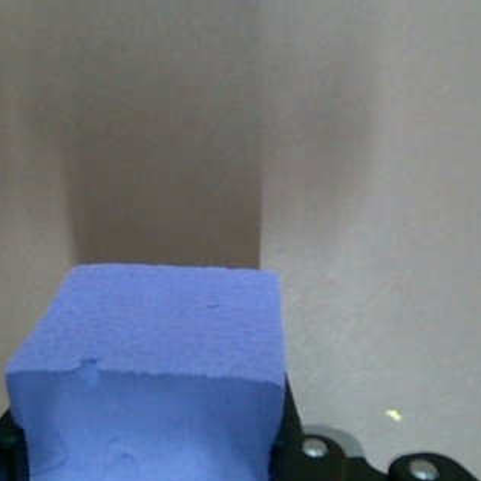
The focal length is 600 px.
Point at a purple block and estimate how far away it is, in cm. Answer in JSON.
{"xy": [144, 383], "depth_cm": 11.6}
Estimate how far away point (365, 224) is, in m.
0.20
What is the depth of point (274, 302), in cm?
14.6
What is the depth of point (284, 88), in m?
0.19
